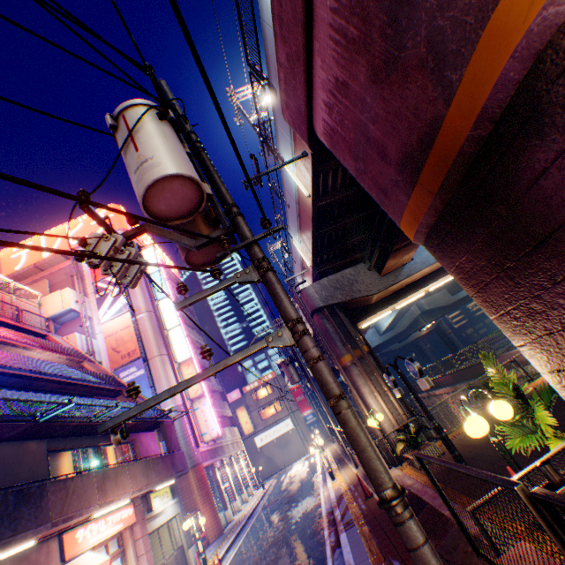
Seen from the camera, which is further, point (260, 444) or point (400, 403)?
point (260, 444)

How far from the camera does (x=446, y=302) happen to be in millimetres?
37062

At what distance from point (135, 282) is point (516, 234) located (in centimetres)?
474

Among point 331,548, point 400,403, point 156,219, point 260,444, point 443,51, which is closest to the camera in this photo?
point 443,51

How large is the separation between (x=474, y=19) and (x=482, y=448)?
10.8m

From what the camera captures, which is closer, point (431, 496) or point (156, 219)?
point (156, 219)

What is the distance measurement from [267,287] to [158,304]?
27.7 meters

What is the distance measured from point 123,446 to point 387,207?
57.9 feet

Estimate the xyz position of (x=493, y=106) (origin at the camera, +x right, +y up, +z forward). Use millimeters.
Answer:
(1892, 1576, 2527)

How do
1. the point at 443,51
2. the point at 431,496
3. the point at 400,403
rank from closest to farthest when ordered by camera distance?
the point at 443,51 → the point at 431,496 → the point at 400,403

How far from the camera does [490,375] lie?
5.58 metres

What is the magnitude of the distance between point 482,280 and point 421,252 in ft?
44.7

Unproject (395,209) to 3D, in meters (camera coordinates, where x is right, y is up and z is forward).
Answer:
(1.80, 1.16, 4.51)

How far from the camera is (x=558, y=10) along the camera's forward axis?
196 cm

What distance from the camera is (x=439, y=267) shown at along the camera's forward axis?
55.7ft

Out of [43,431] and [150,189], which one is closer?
[150,189]

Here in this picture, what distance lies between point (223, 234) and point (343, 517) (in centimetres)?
1140

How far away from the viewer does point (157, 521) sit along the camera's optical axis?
44.6 feet

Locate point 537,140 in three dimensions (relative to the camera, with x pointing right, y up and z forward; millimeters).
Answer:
(2139, 1190, 2373)

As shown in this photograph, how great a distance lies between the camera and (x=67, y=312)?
987 inches

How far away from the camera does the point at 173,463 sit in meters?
15.6

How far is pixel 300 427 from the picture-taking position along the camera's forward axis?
140 feet

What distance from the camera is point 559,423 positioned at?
24.8 feet
